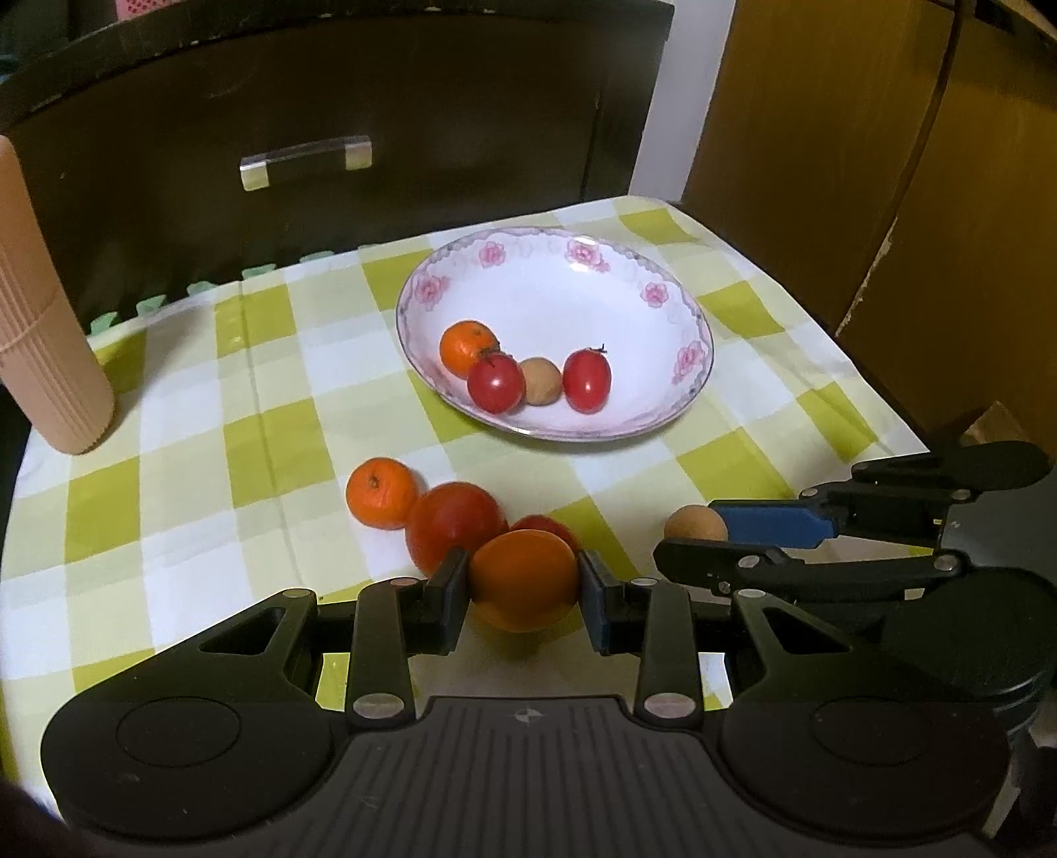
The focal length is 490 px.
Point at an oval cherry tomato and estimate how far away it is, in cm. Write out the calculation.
Pixel: (586, 381)
Edge pixels: (586, 348), (586, 414)
Size in the image = 414 - 348 = 66 px
Actual size ~ 3.5 cm
Depth = focal length * actual size / size in the image = 490 * 3.5 / 66 = 26.0 cm
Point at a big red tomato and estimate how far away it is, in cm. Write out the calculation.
Pixel: (454, 527)
Edge pixels: (407, 545), (493, 498)
Size in the image = sqrt((493 - 407)**2 + (545 - 498)**2) = 98 px
Actual size ~ 3.9 cm
Depth = focal length * actual size / size in the image = 490 * 3.9 / 98 = 19.5 cm
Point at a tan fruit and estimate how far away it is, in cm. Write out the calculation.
Pixel: (542, 390)
Edge pixels: (538, 357), (546, 405)
Size in the image = sqrt((546 - 538)**2 + (405 - 357)**2) = 49 px
Actual size ~ 2.5 cm
Depth = focal length * actual size / size in the image = 490 * 2.5 / 49 = 25.0 cm
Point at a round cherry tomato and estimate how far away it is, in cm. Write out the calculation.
Pixel: (496, 383)
Edge pixels: (483, 357), (509, 411)
Size in the image = sqrt((509 - 483)**2 + (411 - 357)**2) = 60 px
Actual size ~ 2.9 cm
Depth = focal length * actual size / size in the image = 490 * 2.9 / 60 = 23.7 cm
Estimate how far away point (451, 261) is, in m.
0.297
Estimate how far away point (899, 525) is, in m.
0.132
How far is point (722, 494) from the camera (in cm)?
25.1
